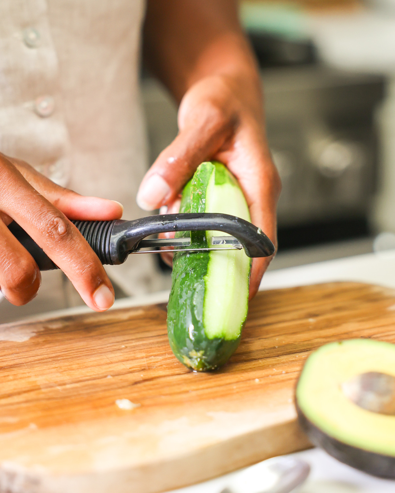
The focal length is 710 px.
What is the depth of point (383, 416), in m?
0.37
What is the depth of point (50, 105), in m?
0.55
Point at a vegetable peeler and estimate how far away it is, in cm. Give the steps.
Position in the image: (141, 228)
Endpoints: (20, 242), (263, 234)
Size in the image = √((263 − 20)² + (242 − 234)²) = 243 px
True size ≈ 15.0 cm
Depth = focal length × true size ÷ size in the image = 710 × 15.0 ÷ 243 = 43.8 cm
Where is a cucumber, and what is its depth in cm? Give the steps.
Position in the image: (209, 277)
Endpoints: (203, 370), (216, 163)
Size in the image = √((216 − 203)² + (370 − 163)²) = 207 px
True size ≈ 12.5 cm
Depth = focal length × true size ÷ size in the image = 710 × 12.5 ÷ 207 = 42.9 cm
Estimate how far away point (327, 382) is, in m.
0.40
